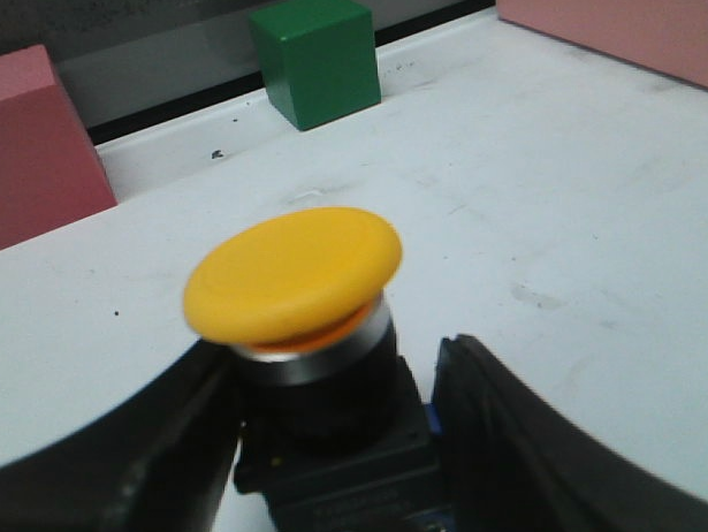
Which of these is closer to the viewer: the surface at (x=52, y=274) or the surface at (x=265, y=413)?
the surface at (x=265, y=413)
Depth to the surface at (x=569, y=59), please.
roughly 30.5 cm
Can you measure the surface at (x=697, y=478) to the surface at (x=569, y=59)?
roughly 23.9 cm
